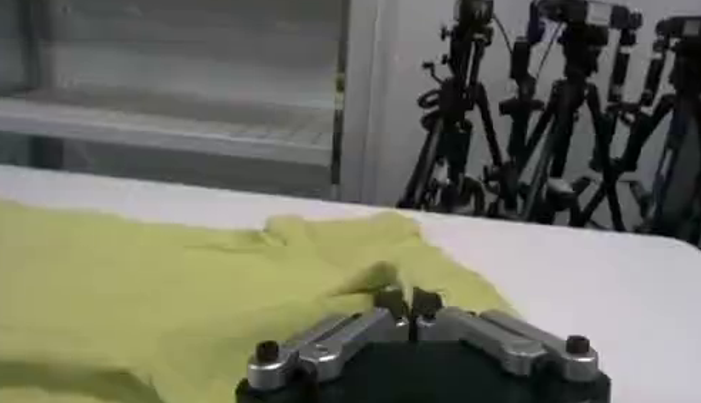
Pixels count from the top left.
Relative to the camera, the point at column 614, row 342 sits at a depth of 33 centimeters.
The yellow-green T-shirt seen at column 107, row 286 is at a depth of 37 centimeters.
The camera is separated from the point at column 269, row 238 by 45 centimeters.
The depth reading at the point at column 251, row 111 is 126 centimeters.
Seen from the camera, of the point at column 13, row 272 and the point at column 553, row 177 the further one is the point at column 553, row 177.
